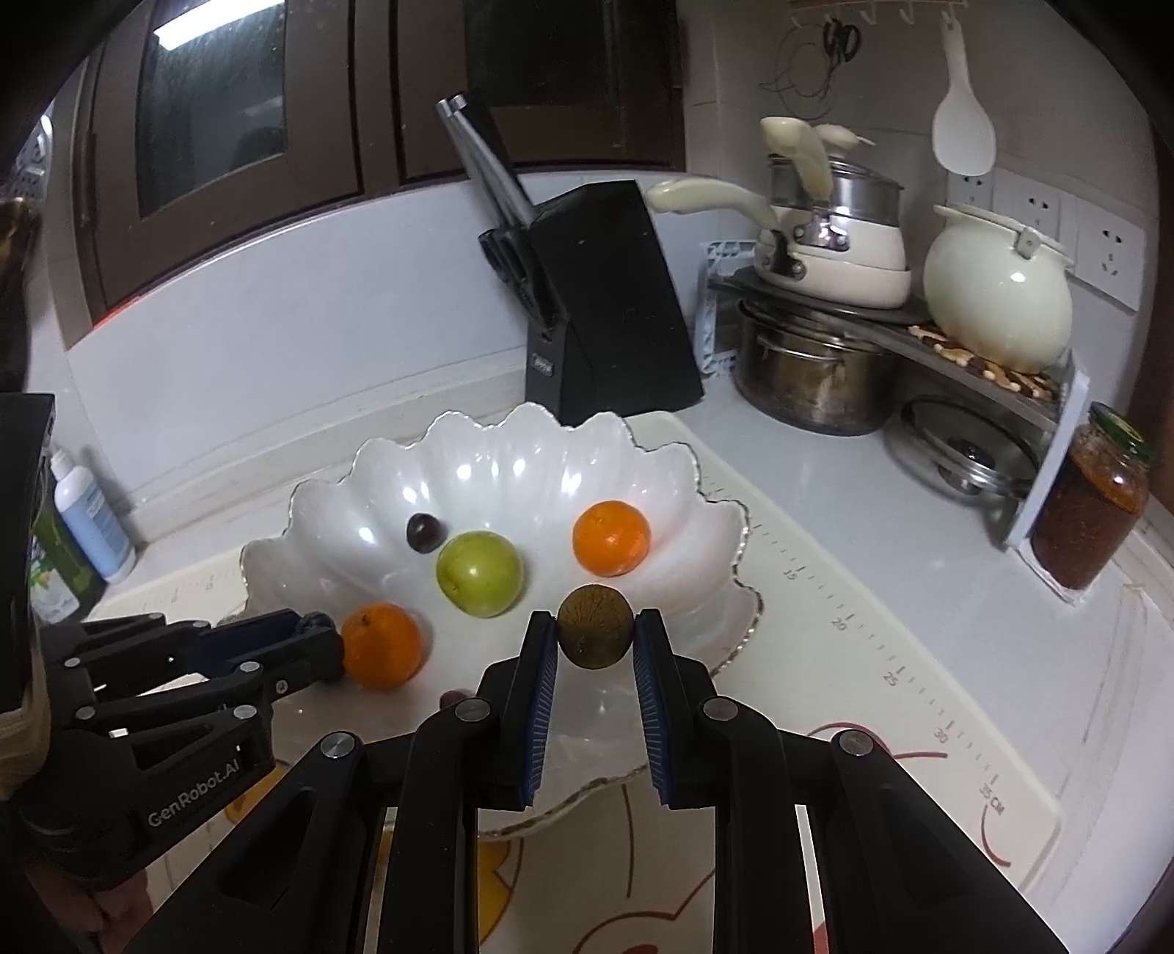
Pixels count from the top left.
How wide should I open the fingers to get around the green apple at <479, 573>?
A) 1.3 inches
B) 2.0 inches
B) 2.0 inches
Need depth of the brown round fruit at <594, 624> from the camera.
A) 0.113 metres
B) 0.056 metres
A) 0.113 metres
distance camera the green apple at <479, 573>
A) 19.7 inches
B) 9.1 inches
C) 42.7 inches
B) 9.1 inches
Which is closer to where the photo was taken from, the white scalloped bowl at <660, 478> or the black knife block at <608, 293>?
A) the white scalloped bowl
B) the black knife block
A) the white scalloped bowl
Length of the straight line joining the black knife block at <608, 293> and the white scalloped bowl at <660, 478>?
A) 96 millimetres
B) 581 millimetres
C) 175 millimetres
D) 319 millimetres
C) 175 millimetres
